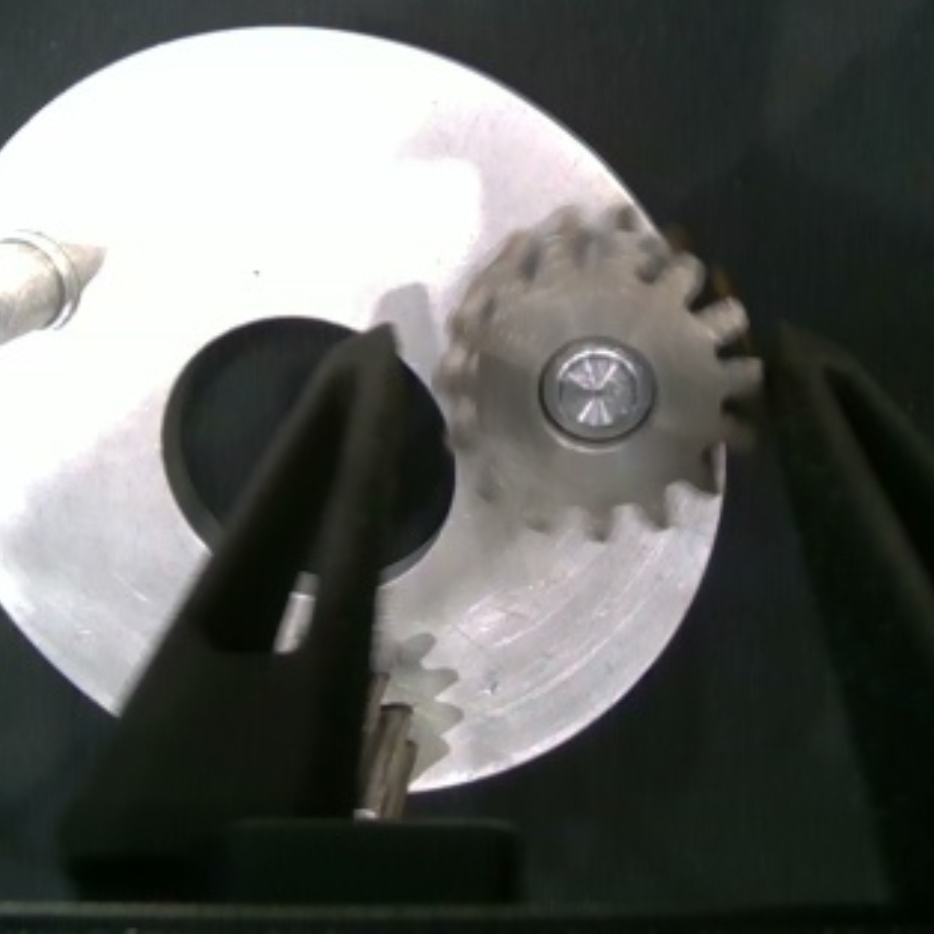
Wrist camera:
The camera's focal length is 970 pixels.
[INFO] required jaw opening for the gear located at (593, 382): 3.8 cm
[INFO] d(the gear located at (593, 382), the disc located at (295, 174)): 6.1 cm
